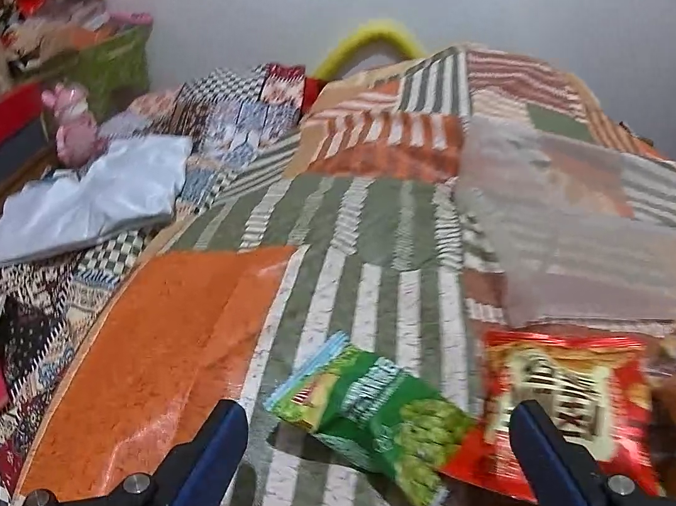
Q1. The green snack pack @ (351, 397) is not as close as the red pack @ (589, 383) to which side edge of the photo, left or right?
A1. right

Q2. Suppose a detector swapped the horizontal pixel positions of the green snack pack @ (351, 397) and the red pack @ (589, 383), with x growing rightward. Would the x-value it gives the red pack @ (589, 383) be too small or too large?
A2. too small

